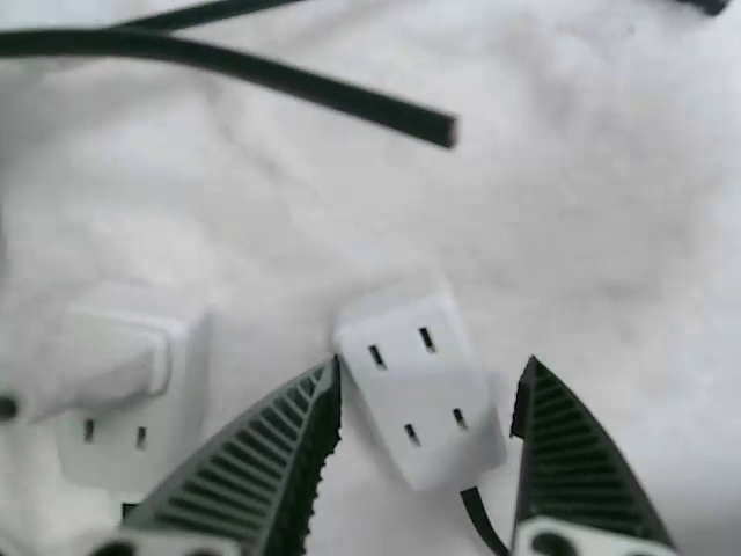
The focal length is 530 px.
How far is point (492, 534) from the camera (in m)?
0.15
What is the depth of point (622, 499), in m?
0.08
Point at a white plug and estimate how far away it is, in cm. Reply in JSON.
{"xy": [402, 342], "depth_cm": 12.0}
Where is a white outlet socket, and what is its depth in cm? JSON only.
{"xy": [124, 448], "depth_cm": 12.4}
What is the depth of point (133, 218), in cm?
12.0
